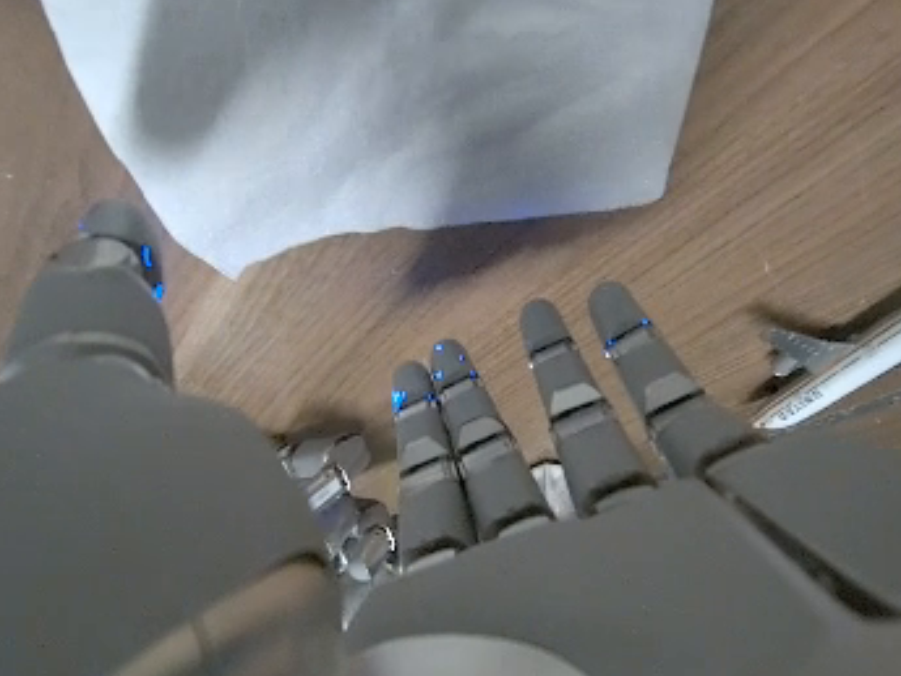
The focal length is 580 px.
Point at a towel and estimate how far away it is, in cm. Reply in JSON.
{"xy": [400, 63], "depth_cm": 14.5}
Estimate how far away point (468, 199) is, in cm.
18.7
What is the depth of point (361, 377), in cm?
29.7
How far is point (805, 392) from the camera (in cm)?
27.8
